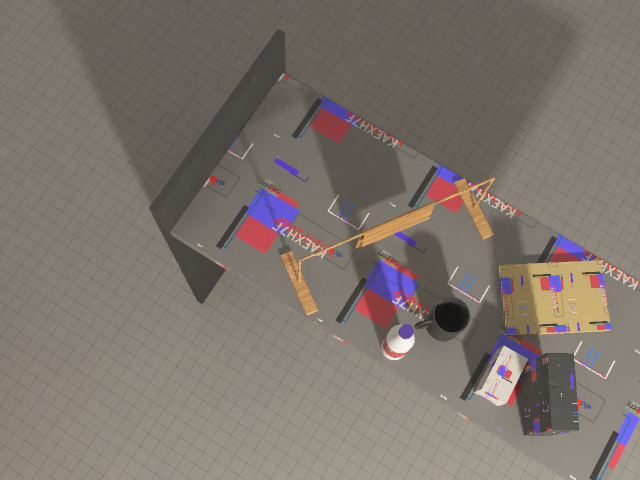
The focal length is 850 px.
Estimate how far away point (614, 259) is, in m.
2.96
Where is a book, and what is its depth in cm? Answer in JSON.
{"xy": [553, 298], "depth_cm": 203.8}
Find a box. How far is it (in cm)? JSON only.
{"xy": [501, 375], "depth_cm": 192.0}
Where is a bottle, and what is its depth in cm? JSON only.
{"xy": [398, 341], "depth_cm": 183.9}
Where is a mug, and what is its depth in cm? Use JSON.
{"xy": [446, 318], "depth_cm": 202.9}
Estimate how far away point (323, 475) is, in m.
2.73
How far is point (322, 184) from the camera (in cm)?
211.5
